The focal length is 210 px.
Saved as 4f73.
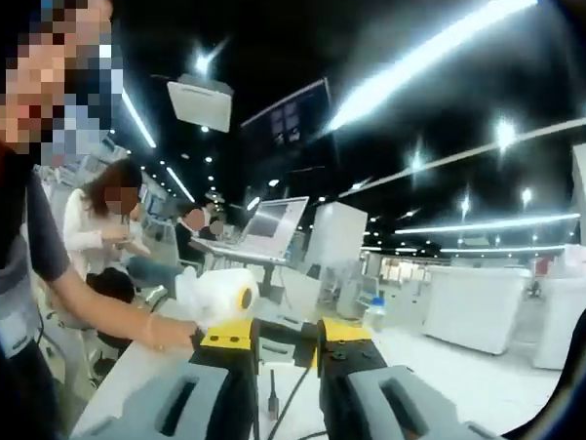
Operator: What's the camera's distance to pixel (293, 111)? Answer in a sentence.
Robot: The distance from the camera to pixel (293, 111) comes out to 0.75 m.
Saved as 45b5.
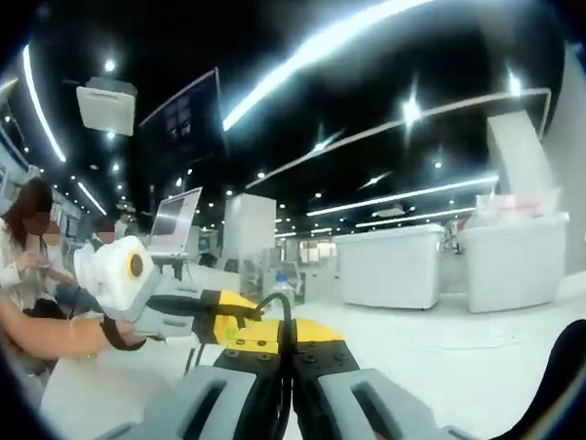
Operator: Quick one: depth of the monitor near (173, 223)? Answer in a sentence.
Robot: The estimated depth of the monitor near (173, 223) from the camera is 0.70 m.
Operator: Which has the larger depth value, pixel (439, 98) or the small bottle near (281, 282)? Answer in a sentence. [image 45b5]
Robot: Of pixel (439, 98) and the small bottle near (281, 282), the more distant from the viewpoint is pixel (439, 98).
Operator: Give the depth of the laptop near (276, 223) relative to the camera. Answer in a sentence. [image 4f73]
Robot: Measured from the camera, the laptop near (276, 223) is 0.81 m away.
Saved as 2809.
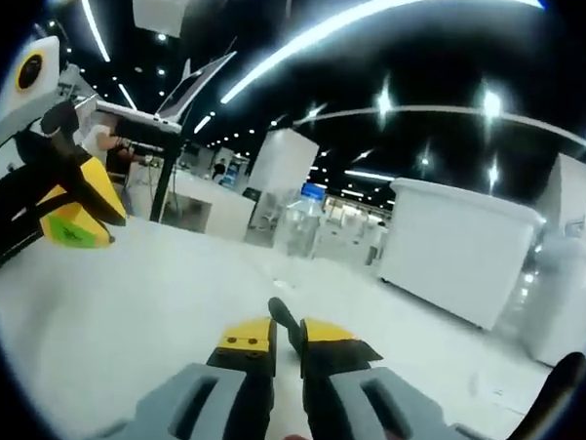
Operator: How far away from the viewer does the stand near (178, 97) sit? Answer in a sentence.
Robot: Along the camera's viewing axis, the stand near (178, 97) is 0.45 m out.
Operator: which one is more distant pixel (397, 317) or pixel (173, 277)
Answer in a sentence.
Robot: Of pixel (397, 317) and pixel (173, 277), the one farther from the camera is pixel (397, 317).
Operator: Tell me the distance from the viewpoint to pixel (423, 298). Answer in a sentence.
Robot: Pixel (423, 298) sits 0.40 m from the camera.
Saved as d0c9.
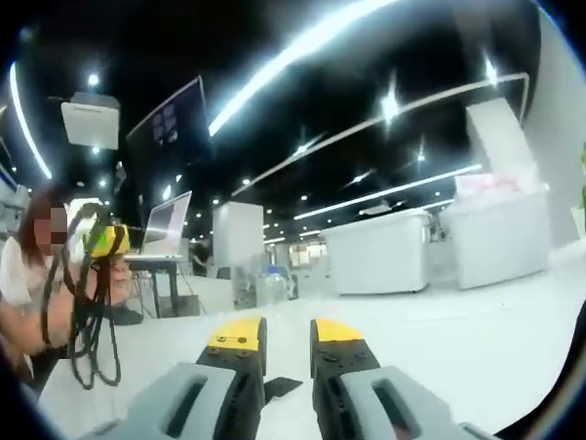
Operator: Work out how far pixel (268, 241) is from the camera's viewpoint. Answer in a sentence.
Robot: Measured from the camera, pixel (268, 241) is 5.14 m away.
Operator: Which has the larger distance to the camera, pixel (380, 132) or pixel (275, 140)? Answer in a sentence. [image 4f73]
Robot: From the camera's viewpoint, the farther of pixel (380, 132) and pixel (275, 140) is pixel (380, 132).
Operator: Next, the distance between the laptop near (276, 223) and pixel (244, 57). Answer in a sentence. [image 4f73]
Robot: The segment joining the laptop near (276, 223) and pixel (244, 57) has a length of 2.27 m.
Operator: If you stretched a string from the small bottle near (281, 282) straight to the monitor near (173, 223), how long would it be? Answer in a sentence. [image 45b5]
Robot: Taking depth into account, the small bottle near (281, 282) and the monitor near (173, 223) are 0.48 m apart.
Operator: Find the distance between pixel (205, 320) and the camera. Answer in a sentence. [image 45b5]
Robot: In camera coordinates, pixel (205, 320) has a depth of 0.17 m.
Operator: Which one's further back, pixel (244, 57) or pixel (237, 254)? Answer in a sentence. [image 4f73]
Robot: Of pixel (244, 57) and pixel (237, 254), the more remote from the camera is pixel (244, 57).
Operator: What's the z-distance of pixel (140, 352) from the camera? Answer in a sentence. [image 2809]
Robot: The distance from the camera to pixel (140, 352) is 0.08 m.
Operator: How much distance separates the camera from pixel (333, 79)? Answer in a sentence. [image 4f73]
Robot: Relative to the camera, pixel (333, 79) sits at a depth of 1.99 m.
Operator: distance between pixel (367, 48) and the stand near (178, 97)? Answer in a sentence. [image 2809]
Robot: Measured point to point, pixel (367, 48) and the stand near (178, 97) are 2.54 m apart.
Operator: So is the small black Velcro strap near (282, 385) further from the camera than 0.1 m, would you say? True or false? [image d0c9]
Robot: True.
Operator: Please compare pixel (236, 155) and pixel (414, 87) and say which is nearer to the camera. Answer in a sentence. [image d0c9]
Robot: Of pixel (414, 87) and pixel (236, 155), the one nearer the lens is pixel (414, 87).
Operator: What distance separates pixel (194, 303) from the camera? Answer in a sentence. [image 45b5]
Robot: The range from the camera to pixel (194, 303) is 0.18 m.
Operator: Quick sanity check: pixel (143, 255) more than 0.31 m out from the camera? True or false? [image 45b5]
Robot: False.
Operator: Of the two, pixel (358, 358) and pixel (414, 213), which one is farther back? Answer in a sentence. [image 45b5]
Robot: Out of pixel (358, 358) and pixel (414, 213), the one further from the camera is pixel (414, 213).
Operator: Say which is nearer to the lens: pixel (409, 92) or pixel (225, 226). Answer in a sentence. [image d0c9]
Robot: Of pixel (409, 92) and pixel (225, 226), nearest the camera position is pixel (409, 92).
